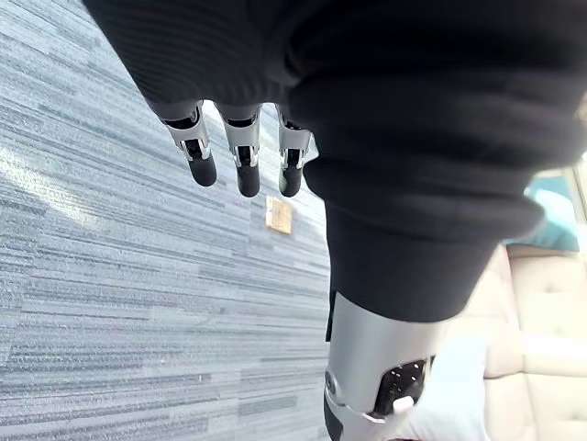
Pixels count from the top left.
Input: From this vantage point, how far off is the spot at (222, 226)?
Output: 70.9 cm
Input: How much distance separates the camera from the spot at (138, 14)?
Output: 6.0 cm
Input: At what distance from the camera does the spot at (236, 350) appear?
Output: 67.5 cm
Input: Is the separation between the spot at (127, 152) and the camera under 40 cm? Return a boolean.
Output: False
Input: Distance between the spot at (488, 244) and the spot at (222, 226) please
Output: 68.6 cm
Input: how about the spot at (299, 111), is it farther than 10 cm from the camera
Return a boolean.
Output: False
